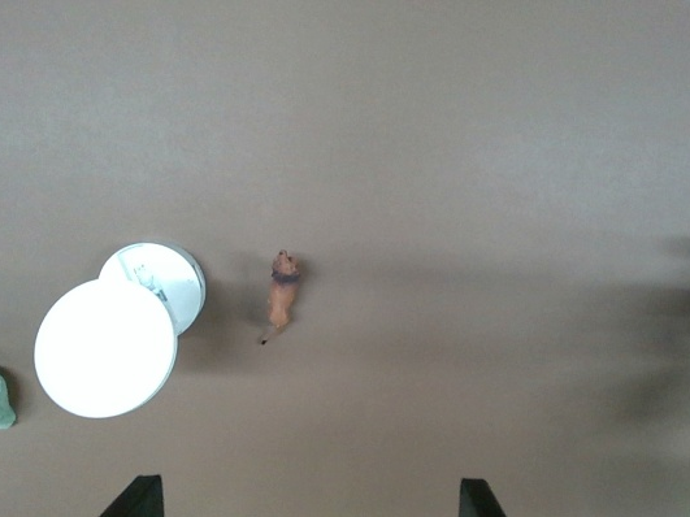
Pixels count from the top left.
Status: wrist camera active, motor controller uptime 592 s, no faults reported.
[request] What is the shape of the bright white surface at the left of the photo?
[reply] The bright white surface is round.
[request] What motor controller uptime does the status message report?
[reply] 592 s
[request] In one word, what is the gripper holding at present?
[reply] Nothing
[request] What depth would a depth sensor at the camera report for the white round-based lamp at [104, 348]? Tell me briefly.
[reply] About 412 mm.
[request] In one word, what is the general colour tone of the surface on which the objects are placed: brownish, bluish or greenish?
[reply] Brownish
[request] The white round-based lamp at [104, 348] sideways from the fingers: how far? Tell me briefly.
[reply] Estimate: 187 mm to the left.
